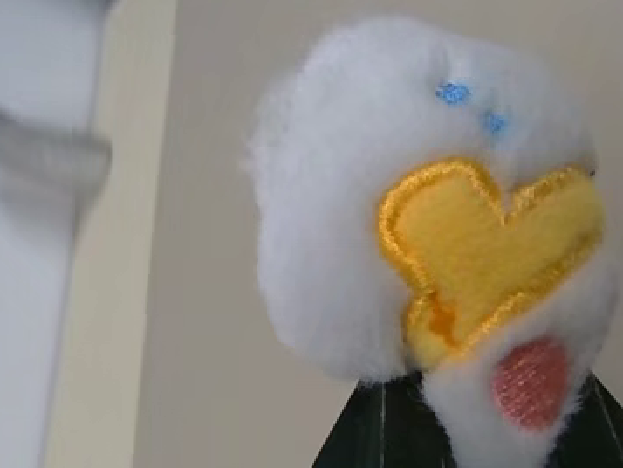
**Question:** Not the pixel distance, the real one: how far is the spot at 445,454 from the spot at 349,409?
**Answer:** 0.013 m.

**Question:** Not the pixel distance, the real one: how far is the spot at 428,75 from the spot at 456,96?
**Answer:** 0.004 m.

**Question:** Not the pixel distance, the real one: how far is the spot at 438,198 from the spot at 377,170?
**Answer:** 0.007 m.

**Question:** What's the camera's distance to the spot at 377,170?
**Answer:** 0.072 m.

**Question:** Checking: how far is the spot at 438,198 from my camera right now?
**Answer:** 0.069 m.

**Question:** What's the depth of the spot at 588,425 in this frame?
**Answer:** 0.067 m.

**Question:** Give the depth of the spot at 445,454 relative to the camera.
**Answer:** 0.065 m.

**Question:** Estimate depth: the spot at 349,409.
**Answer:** 0.074 m.

